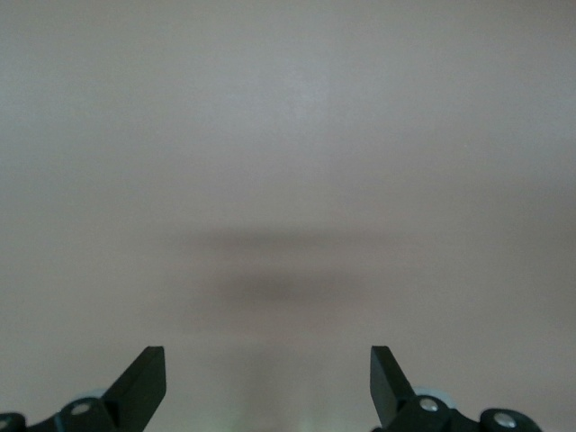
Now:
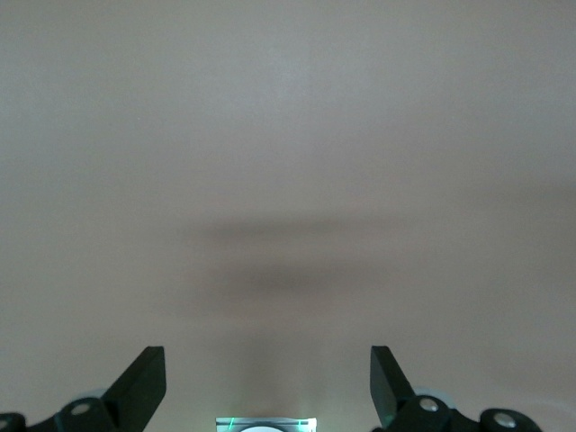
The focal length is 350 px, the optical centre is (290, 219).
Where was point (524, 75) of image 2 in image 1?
[533, 109]
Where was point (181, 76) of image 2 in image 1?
[203, 93]
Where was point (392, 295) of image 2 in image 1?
[399, 317]
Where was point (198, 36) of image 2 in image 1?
[222, 55]
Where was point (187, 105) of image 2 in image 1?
[207, 121]
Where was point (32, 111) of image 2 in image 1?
[53, 119]
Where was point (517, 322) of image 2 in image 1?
[521, 349]
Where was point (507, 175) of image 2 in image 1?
[514, 203]
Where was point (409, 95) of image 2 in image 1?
[424, 123]
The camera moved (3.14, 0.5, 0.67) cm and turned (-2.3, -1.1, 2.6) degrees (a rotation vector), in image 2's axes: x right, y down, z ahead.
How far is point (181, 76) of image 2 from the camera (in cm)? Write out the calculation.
Match in image 1: (203, 93)
Lens distortion: small
With the camera's turn undone = (203, 93) rotated by (2.3, 1.1, -2.6) degrees = (203, 82)
Parallax in x = 203 - 181 = 22 px
Pixels from centre = 203 - 290 = -87 px
Depth = (focal length * move right - pixels from centre * move ahead) / parallax = (350 * 3.14 - (-87) * 0.67) / 22 = (1099 - (-58.29)) / 22 = 1157.29 / 22 = 52.6 cm
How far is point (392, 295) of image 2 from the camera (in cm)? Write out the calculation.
Match in image 1: (399, 317)
Lens distortion: small
With the camera's turn undone = (399, 317) rotated by (2.3, 1.1, -2.6) degrees = (409, 297)
Parallax in x = 409 - 392 = 17 px
Pixels from centre = 409 - 290 = 119 px
Depth = (focal length * move right - pixels from centre * move ahead) / parallax = (350 * 3.14 - 119 * 0.67) / 17 = (1099 - 79.73) / 17 = 1019.27 / 17 = 60.0 cm
